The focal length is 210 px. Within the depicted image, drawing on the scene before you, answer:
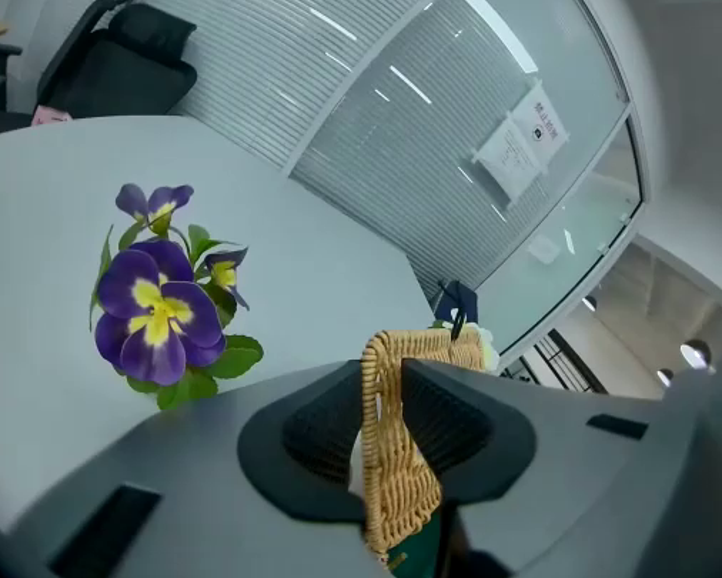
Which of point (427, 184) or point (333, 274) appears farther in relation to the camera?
point (427, 184)

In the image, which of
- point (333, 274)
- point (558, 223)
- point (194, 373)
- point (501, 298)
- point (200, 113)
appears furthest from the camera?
point (501, 298)

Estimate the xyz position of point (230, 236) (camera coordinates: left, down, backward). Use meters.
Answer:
(0.213, -0.080, -0.318)

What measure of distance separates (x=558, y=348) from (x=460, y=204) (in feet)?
5.855

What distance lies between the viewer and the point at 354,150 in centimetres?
65.7

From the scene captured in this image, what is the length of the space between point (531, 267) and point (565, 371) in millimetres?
1037

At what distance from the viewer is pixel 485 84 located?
1.650ft

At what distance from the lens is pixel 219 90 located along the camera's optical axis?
1.551ft

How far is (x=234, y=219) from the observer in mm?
354

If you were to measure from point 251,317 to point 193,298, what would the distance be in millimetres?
188

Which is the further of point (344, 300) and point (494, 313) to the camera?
point (494, 313)

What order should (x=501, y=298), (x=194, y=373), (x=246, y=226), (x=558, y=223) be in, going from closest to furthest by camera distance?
(x=194, y=373)
(x=246, y=226)
(x=558, y=223)
(x=501, y=298)

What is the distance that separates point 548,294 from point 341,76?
2.061m

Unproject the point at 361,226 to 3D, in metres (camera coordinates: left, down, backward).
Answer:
(-0.001, -0.245, -0.814)

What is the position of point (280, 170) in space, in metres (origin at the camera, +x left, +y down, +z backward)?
(0.293, -0.409, -0.670)

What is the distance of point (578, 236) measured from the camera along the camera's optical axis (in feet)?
3.823

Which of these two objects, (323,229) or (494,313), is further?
(494,313)

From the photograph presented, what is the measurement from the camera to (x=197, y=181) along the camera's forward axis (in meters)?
0.343

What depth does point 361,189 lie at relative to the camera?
2.448ft

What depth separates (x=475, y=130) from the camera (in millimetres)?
616

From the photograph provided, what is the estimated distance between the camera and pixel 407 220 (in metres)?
0.838

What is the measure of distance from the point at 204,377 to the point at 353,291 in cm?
34.5
